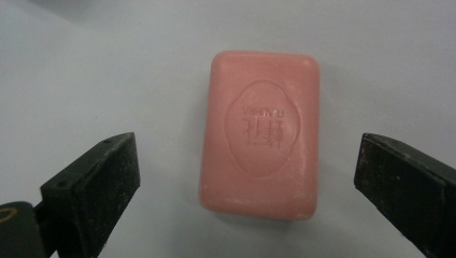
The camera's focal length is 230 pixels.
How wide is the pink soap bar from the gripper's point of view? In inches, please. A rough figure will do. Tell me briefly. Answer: Around 2 inches, I'd say.
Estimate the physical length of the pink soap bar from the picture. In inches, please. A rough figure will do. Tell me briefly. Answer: Looks like 3 inches.
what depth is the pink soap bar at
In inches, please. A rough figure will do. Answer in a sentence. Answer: The depth is 4 inches.
